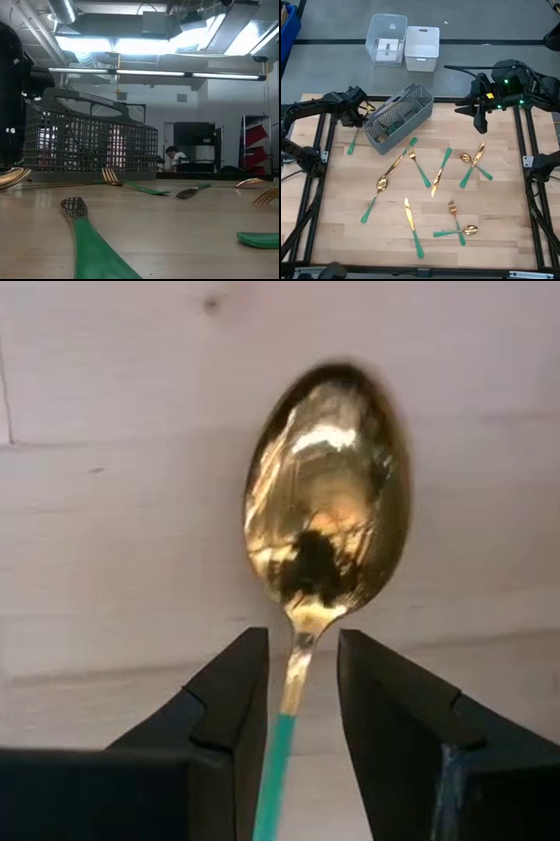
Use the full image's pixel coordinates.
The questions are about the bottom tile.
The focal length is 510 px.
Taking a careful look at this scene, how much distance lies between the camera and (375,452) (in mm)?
128

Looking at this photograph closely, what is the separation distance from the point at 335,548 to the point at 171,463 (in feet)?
0.159

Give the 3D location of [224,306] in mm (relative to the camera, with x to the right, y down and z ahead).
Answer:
(-14, -64, 127)

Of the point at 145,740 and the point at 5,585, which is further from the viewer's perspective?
the point at 5,585

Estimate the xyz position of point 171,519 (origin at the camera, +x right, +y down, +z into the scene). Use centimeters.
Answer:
(-2.9, -1.1, 13.5)

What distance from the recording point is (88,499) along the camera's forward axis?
133mm

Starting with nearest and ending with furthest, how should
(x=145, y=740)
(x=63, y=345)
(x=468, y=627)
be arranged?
(x=145, y=740)
(x=63, y=345)
(x=468, y=627)

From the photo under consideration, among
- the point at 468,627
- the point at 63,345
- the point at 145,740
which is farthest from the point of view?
the point at 468,627

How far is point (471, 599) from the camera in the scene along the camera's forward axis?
144 mm

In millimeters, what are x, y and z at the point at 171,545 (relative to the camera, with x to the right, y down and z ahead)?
(-30, -4, 136)

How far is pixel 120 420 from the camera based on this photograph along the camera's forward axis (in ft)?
0.426

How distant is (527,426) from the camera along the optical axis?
0.137 metres

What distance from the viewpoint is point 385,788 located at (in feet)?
0.259

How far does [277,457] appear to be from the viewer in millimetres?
128

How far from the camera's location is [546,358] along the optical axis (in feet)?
0.442

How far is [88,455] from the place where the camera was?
131 mm

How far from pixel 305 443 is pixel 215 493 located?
2.7cm

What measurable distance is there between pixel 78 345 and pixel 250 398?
0.152ft

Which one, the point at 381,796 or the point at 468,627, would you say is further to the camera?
the point at 468,627

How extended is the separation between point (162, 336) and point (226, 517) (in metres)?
0.049

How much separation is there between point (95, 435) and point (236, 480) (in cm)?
3.9

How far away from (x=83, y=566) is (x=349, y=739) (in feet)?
0.277
